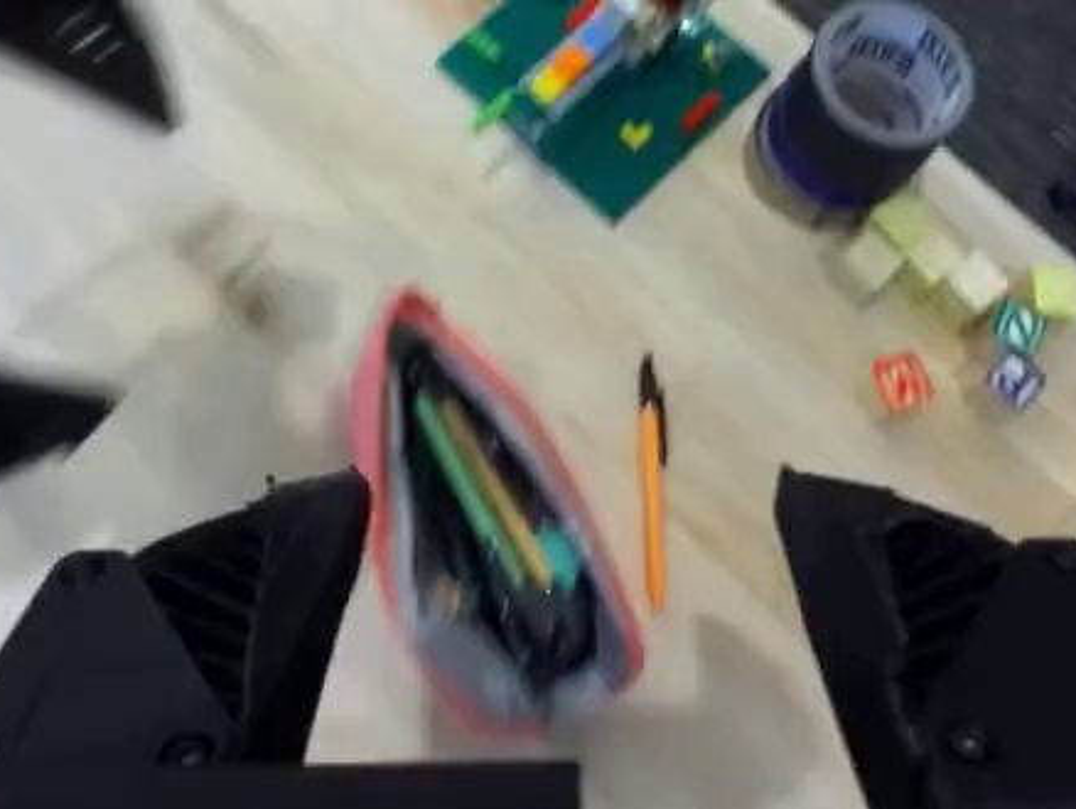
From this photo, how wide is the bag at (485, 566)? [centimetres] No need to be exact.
Around 10cm, I'd say.
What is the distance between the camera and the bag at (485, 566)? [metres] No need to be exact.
Maybe 0.47m.
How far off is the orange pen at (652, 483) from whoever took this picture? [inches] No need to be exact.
Depth: 20in.
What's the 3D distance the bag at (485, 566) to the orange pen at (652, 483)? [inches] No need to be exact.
My estimate is 4in.
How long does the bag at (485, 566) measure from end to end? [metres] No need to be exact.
Around 0.22m long.
